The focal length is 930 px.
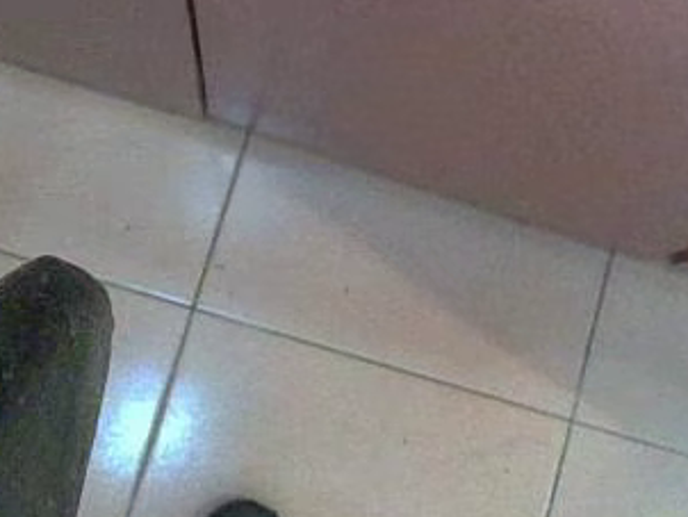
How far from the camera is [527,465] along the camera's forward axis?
0.70m

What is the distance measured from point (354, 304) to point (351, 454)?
113mm

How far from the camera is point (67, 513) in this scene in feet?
0.30

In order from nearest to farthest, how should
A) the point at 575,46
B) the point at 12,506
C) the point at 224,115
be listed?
the point at 12,506 → the point at 575,46 → the point at 224,115

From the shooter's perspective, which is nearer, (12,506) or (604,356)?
(12,506)

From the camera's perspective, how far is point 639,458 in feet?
2.35

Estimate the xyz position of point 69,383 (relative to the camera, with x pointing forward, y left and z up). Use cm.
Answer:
(8.5, 2.6, -1.2)

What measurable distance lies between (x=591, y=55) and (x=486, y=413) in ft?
1.22

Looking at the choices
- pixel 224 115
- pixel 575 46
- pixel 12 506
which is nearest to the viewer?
pixel 12 506

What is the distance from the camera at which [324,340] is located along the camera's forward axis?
69.7 centimetres

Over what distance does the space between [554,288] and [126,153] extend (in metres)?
0.35

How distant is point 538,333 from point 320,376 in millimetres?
173

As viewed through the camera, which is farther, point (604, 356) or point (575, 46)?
point (604, 356)

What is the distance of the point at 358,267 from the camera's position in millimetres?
708

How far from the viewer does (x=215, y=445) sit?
2.234 feet

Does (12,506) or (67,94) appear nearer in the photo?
(12,506)

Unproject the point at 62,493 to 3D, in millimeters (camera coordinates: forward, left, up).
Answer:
(87, 27, -22)

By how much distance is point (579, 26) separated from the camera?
1.220ft

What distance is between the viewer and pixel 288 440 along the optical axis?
0.68 metres

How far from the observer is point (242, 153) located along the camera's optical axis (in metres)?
0.71

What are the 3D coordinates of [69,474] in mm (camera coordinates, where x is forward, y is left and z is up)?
(89, 27, -21)

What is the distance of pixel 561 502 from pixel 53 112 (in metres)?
0.49

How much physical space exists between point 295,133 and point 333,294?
131 millimetres
